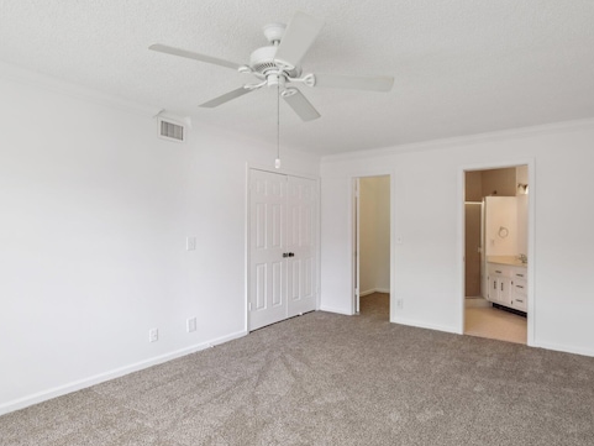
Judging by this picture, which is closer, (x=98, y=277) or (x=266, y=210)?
(x=98, y=277)

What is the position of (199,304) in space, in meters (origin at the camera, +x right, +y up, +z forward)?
(-1.01, -0.85, 3.81)

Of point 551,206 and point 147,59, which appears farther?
point 551,206

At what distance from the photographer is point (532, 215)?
12.3 feet

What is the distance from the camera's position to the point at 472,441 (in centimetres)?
208

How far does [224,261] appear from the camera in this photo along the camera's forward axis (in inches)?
160

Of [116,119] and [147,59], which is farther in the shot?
[116,119]

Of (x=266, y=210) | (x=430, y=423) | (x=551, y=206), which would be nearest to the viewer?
(x=430, y=423)

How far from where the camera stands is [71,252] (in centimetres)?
287

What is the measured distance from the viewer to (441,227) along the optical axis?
4359mm

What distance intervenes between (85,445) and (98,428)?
7.3 inches

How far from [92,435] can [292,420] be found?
1.23 m

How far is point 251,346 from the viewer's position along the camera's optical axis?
3872 millimetres

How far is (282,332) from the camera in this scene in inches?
171

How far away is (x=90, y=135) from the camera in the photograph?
3.00m

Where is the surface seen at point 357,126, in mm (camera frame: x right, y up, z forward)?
(646, 1015, 3817)

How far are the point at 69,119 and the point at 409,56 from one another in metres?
2.53

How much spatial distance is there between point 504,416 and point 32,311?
3.36 m

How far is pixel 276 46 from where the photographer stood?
1.86 meters

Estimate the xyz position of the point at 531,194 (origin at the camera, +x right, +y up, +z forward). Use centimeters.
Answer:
(252, 30, 377)

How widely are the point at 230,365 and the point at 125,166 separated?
6.58 ft

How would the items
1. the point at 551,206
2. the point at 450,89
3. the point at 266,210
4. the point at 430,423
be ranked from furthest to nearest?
1. the point at 266,210
2. the point at 551,206
3. the point at 450,89
4. the point at 430,423

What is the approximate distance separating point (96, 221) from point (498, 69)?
126 inches
